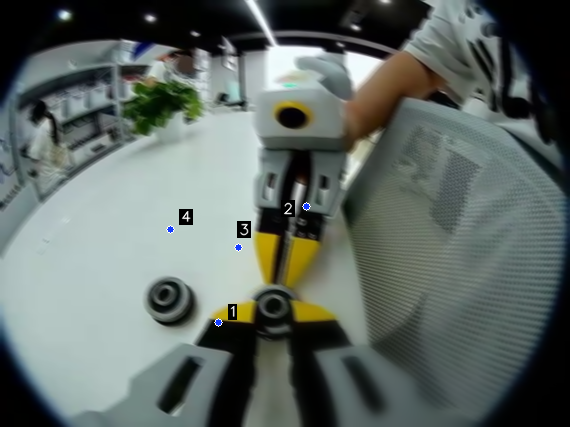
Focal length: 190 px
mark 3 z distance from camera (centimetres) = 19.3
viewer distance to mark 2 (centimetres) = 15.1
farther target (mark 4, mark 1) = mark 4
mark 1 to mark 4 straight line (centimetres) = 17.6
